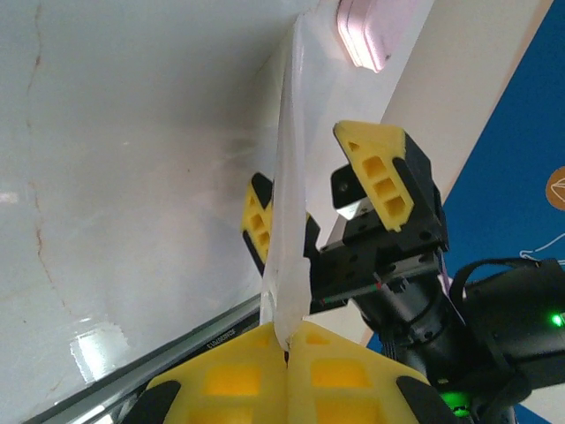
<question>Could you figure out which of the spot at x=440, y=270 and the spot at x=398, y=108 is farther away?</question>
<answer>spot at x=398, y=108</answer>
<question>At what distance from the camera does the spot at x=507, y=102 appear? (Unit: m) Digits only.</question>
<answer>0.487</answer>
<question>How distant is the spot at x=507, y=102 from the spot at x=398, y=108? (Unit: m) Digits only.</question>
<answer>0.149</answer>
<question>Which has the larger depth value, the spot at x=357, y=109 or the spot at x=175, y=79?</question>
<answer>spot at x=357, y=109</answer>
<question>depth of the spot at x=375, y=288
(Unit: m) Digits only.</question>
<answer>0.204</answer>
<question>Let me know the depth of the spot at x=134, y=261. (Unit: m) Digits only.</question>
<answer>0.206</answer>
